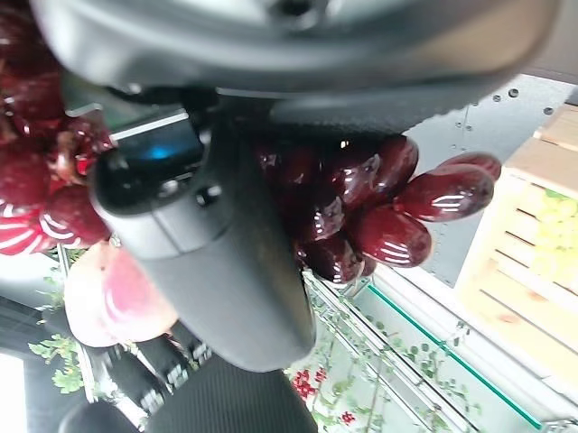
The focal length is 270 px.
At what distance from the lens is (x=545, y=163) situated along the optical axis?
11.47 inches

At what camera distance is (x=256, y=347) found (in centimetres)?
8.3

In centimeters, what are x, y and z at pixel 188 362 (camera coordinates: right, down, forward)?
(-6.9, 9.6, 19.0)

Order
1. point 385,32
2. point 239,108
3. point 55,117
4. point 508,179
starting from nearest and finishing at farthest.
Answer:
point 385,32, point 239,108, point 55,117, point 508,179

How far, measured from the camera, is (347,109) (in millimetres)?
65

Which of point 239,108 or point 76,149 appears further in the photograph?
point 76,149

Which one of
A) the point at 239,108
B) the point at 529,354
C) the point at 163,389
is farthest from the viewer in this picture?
the point at 529,354

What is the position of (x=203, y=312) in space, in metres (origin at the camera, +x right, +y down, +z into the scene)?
(-0.021, 0.023, 0.070)

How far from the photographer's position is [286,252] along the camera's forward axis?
7.9 centimetres

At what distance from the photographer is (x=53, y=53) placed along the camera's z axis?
76mm

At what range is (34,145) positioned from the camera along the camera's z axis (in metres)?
0.088

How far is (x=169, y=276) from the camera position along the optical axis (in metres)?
0.060

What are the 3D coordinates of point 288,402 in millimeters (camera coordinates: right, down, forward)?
(0, 99, 151)

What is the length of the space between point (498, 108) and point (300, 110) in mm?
464

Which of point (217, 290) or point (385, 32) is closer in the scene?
point (385, 32)

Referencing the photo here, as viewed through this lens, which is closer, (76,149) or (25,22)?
(25,22)

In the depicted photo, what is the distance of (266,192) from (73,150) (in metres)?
0.068

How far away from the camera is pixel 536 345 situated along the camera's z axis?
0.512 metres

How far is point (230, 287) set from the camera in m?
0.065

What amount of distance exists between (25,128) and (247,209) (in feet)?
0.272

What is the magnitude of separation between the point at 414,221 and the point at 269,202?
0.194 feet

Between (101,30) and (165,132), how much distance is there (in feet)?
0.057

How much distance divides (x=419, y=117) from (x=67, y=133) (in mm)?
108
